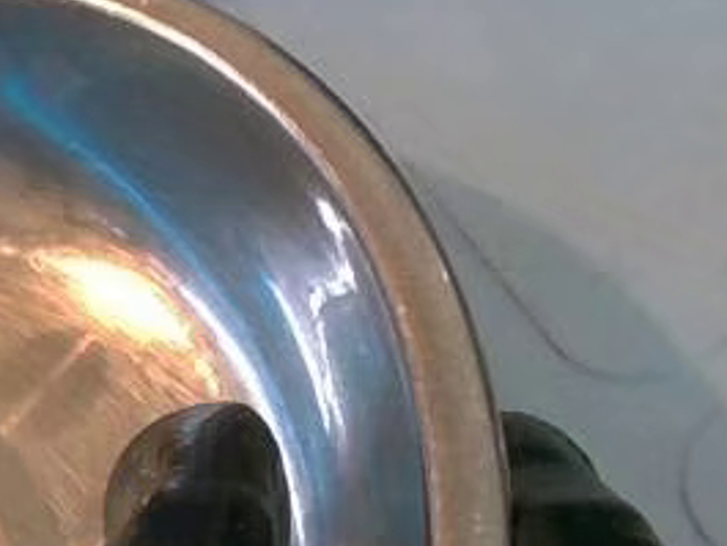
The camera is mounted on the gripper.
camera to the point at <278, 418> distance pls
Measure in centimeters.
11.9
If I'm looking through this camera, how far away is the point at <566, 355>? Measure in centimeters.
11.9
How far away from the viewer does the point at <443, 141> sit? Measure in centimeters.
13.9
